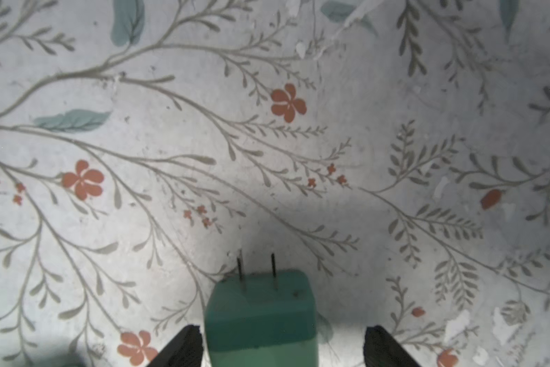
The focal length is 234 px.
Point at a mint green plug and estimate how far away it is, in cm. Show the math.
Pixel: (262, 339)
Opposite edges: (205, 337), (316, 334)
Apparent size = sqrt((316 - 205)**2 + (337 - 334)**2) = 111 px
Actual size ~ 3.9 cm
Depth = focal length * actual size / apparent size = 234 * 3.9 / 111 = 8.2 cm
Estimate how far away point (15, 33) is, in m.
0.085
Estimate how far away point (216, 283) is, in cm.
10.6
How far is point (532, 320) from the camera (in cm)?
12.3
